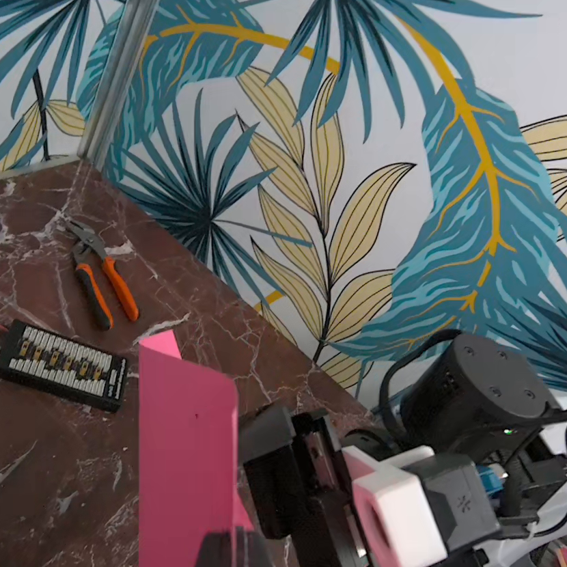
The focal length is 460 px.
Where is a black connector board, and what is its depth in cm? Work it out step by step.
Pixel: (42, 361)
Edge pixels: (1, 346), (123, 386)
Size in the image = √((123 - 1)² + (386 - 346)²) = 128 px
Actual size ≈ 14.2 cm
Distance = focal length · actual size / size in the image = 460 · 14.2 / 128 = 51.0 cm
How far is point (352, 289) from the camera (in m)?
0.79
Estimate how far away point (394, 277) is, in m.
0.75
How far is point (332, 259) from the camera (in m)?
0.79
